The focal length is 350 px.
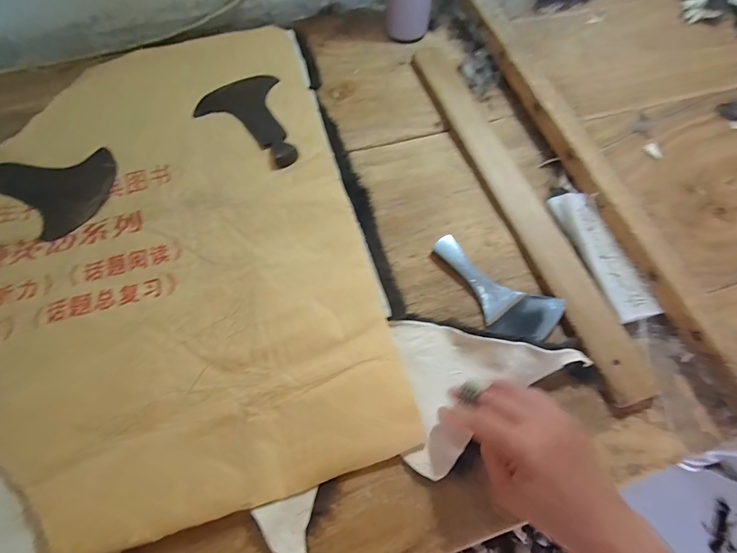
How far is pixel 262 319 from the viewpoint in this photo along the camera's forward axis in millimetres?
333

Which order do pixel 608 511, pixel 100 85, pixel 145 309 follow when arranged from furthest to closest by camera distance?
pixel 100 85
pixel 145 309
pixel 608 511

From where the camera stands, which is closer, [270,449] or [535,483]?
[535,483]

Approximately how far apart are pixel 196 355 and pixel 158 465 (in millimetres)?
89

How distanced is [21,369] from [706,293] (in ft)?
2.055

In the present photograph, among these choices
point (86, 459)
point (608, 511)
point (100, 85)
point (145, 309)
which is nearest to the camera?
point (608, 511)

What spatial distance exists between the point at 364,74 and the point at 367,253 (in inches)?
11.29

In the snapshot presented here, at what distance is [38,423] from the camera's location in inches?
11.52

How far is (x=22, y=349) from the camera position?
31.5cm

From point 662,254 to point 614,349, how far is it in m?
0.106

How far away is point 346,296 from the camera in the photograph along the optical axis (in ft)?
1.139

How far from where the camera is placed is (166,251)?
36.4 cm

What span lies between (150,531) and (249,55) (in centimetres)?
55.3

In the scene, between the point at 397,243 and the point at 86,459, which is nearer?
the point at 86,459

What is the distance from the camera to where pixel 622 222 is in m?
0.356

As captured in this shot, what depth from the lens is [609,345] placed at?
1.088 feet

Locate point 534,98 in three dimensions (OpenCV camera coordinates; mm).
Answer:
(202, -217, 423)

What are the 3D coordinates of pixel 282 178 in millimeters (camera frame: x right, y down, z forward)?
(-103, -117, 415)

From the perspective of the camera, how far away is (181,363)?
31.6cm

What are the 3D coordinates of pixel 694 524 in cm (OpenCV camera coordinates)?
(99.7, 75.7, 106.3)

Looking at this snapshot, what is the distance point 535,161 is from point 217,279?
1.297 ft

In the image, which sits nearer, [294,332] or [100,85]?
[294,332]

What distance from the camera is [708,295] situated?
32.3cm
